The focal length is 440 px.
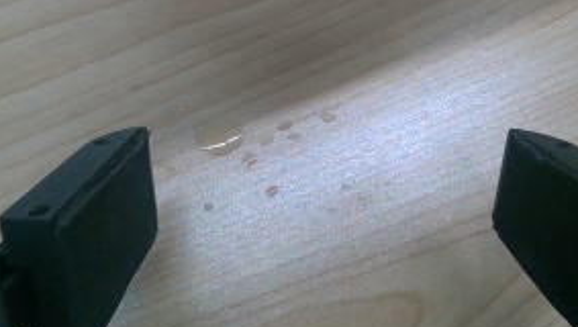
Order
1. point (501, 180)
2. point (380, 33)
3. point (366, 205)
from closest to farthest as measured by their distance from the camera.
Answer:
point (501, 180)
point (366, 205)
point (380, 33)

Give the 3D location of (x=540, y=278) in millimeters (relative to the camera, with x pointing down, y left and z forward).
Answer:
(22, -49, 85)

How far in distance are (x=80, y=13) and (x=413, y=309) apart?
0.428ft

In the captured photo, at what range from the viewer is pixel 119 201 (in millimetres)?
83

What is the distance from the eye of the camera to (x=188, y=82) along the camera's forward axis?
131 millimetres

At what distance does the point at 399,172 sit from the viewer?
122 mm

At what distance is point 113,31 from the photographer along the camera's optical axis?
5.40 inches

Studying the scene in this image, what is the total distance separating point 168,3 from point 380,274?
0.11m

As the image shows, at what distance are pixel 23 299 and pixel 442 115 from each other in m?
0.11

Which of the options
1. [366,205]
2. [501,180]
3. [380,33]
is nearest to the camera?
[501,180]

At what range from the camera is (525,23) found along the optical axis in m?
0.15

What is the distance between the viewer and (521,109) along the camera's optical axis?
132 millimetres

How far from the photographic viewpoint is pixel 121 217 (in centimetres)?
8.4

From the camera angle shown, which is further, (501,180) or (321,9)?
(321,9)

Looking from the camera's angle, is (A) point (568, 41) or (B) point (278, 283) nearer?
(B) point (278, 283)

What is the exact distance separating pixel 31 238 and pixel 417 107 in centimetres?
10.4

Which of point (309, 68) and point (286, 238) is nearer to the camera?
point (286, 238)

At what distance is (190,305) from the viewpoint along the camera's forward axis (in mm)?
106

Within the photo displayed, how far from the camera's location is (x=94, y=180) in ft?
0.25

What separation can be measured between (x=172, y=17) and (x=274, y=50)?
34mm

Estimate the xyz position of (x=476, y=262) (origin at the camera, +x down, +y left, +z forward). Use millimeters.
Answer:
(25, -48, 113)

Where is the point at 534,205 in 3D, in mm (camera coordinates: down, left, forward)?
(8, -48, 85)

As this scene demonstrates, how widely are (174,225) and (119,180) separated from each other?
0.03 meters
